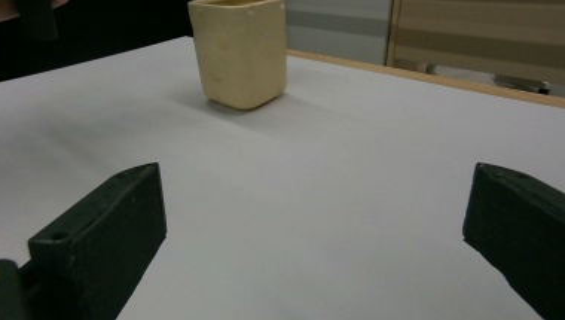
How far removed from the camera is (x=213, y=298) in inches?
6.71

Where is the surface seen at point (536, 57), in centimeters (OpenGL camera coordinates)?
(92.9, 37.6, -116.2)

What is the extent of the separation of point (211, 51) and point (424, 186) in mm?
241

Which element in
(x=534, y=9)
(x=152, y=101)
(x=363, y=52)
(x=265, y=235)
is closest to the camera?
(x=265, y=235)

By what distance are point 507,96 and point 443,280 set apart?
34.5 centimetres

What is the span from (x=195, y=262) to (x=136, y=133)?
0.628ft

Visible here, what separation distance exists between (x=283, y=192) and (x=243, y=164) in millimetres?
52

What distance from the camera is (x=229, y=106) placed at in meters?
0.36

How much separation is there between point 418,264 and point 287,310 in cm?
7.8

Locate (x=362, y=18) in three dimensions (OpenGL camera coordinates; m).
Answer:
(0.365, 0.649, -1.465)

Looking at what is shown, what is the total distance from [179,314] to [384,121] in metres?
0.26

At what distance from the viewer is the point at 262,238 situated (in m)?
0.20

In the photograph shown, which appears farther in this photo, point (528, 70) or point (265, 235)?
point (528, 70)

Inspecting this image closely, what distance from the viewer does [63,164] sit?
0.943 ft

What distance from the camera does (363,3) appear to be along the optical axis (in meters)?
1.43

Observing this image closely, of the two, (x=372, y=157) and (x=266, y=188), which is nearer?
(x=266, y=188)

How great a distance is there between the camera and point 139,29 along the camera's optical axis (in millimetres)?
1040

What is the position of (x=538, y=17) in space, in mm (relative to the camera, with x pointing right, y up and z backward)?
(888, 495, -1096)

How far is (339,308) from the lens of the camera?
162mm

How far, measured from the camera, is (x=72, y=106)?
397mm

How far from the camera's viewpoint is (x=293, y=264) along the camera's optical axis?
186mm

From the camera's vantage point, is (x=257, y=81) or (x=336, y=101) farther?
(x=336, y=101)

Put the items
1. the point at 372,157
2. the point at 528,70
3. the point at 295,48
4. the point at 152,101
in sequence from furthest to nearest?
the point at 295,48, the point at 528,70, the point at 152,101, the point at 372,157
